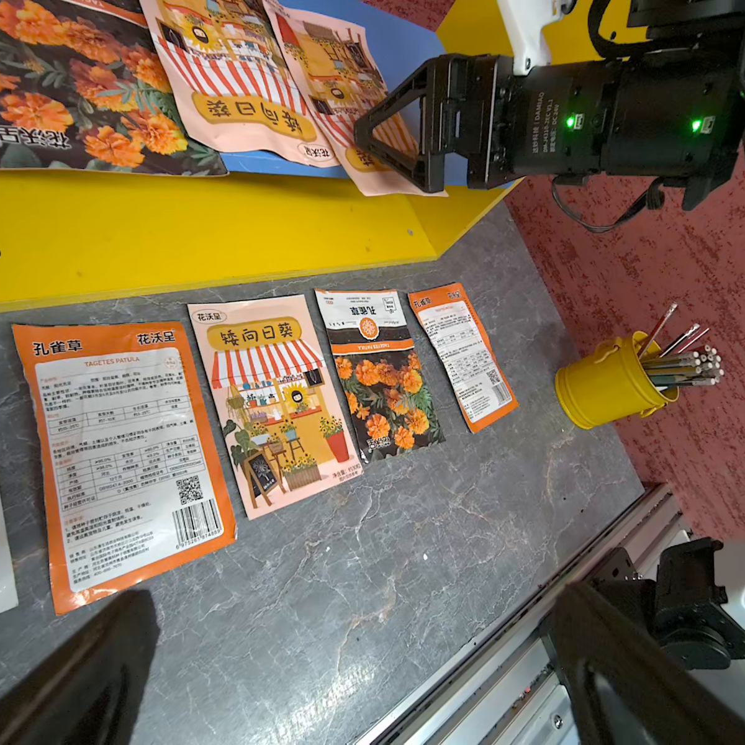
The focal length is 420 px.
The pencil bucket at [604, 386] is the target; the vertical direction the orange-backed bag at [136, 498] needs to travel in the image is up.
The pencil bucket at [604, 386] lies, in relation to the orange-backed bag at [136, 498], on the right side of it in the image.
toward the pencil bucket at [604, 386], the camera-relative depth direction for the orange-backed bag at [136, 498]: farther
